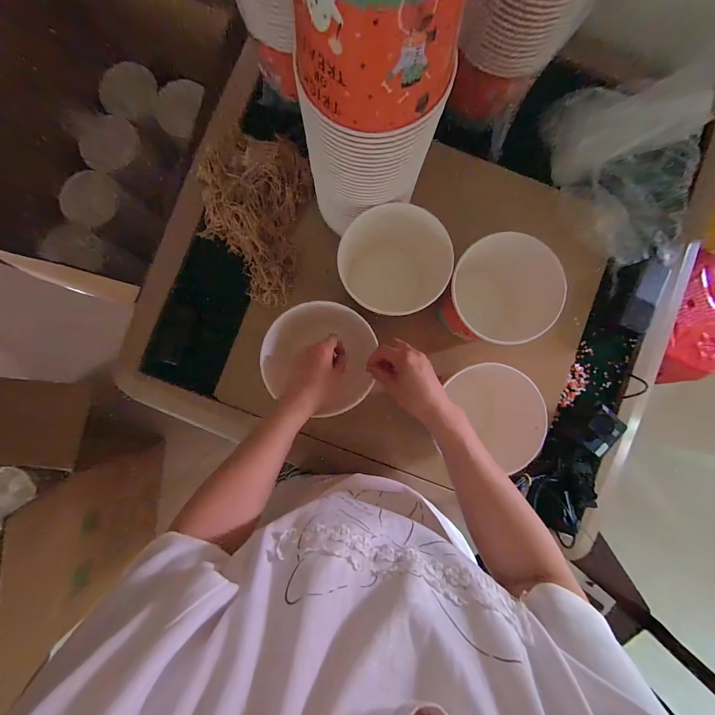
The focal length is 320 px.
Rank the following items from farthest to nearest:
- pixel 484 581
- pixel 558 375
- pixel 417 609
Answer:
pixel 558 375 → pixel 484 581 → pixel 417 609

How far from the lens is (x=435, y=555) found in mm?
303

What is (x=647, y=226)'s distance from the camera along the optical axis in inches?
22.79

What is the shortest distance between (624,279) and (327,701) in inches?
29.08

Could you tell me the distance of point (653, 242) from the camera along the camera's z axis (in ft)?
1.888

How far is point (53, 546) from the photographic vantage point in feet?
2.367

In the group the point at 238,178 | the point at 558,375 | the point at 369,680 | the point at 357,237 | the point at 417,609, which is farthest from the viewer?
the point at 558,375

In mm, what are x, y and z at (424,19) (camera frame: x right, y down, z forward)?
(49, -248, 235)

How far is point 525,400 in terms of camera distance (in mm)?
625

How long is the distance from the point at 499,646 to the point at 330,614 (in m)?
0.120

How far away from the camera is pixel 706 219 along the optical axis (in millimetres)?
971

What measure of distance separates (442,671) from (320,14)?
45.5 centimetres

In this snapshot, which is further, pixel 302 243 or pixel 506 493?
pixel 302 243

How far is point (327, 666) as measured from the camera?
195 millimetres

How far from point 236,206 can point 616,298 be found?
2.332ft

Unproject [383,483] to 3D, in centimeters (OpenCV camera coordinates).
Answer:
(3.6, 17.0, 43.3)

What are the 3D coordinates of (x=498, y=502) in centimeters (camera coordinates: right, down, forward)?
(15.4, 15.9, 34.9)

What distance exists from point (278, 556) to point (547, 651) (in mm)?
213

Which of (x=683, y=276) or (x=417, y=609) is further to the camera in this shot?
(x=683, y=276)

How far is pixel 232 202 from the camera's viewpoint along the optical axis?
554mm

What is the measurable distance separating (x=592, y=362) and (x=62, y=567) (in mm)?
1221

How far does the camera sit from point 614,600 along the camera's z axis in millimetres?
910

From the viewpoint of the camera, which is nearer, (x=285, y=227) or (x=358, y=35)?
(x=358, y=35)
